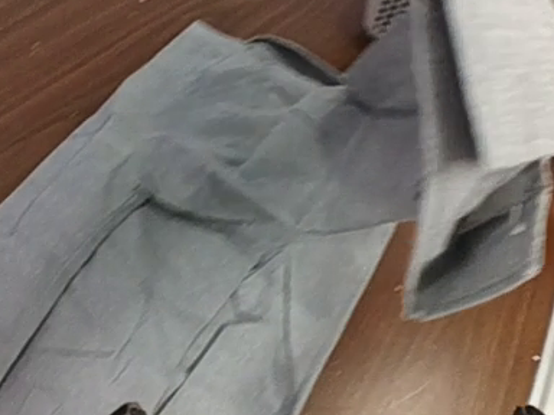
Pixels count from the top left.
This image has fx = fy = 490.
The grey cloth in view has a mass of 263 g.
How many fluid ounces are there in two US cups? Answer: 16 US fluid ounces
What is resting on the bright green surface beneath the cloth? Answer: The surface beneath the cloth is not bright green; it is brown with a wood-like grain.
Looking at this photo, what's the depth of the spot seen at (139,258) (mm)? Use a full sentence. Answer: The scene depth at the spot seen at (139,258) is 327 millimetres.
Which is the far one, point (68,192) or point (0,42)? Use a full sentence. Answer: In terms of distance to the camera, between point (68,192) and point (0,42) the larger belongs to point (0,42).
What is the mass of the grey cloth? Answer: The grey cloth has a mass of 263 g.
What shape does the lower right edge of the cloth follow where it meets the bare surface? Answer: A roughly straight line
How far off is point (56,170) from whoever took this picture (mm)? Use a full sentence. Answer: Point (56,170) lies at roughly 342 millimetres from the camera.
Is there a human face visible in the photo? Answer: No, there is none.
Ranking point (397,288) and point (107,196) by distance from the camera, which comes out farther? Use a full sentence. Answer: From the camera's viewpoint, the farther of point (397,288) and point (107,196) is point (397,288).
